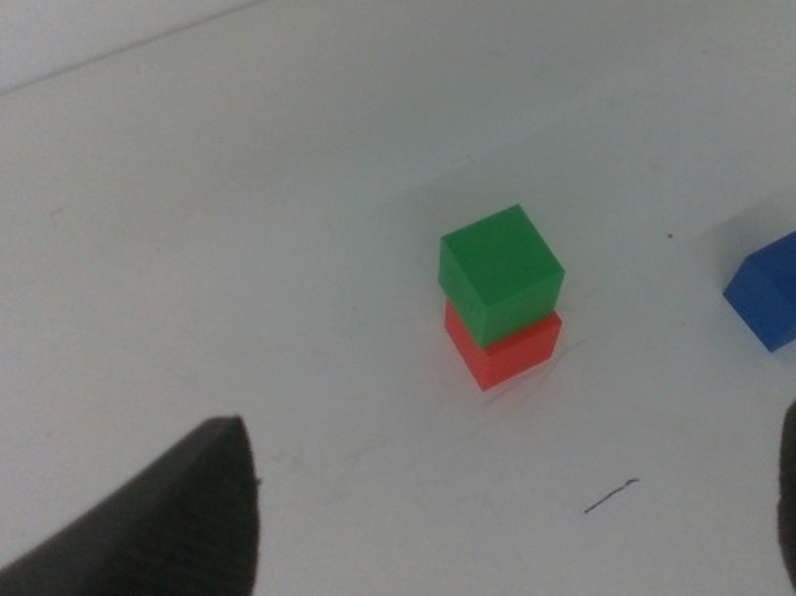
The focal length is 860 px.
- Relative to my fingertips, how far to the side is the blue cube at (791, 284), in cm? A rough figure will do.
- Looks like 17 cm to the right.
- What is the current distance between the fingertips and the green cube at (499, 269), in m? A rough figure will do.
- 0.33 m away.
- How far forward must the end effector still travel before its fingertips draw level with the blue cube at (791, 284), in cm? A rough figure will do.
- Around 37 cm to go.
